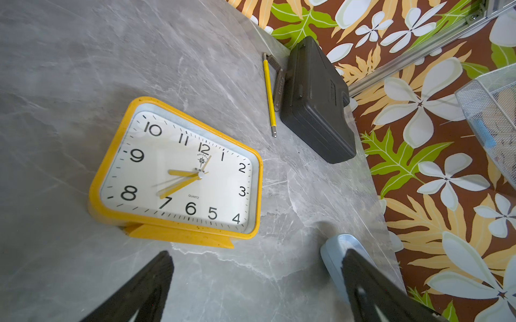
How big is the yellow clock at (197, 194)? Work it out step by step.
Actual size ≈ 14.5 cm
Edge pixels: (107, 150), (259, 224)
Size in the image = sqrt((259 - 107)^2 + (224 - 150)^2) = 169 px
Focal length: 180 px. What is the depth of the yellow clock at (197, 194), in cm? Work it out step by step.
Depth = focal length * actual size / size in the image = 180 * 14.5 / 169 = 15.4 cm
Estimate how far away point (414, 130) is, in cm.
60.1
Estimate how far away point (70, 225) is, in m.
0.132
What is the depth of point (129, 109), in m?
0.143
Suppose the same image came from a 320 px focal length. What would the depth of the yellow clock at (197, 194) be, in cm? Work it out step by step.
Depth = focal length * actual size / size in the image = 320 * 14.5 / 169 = 27.5 cm
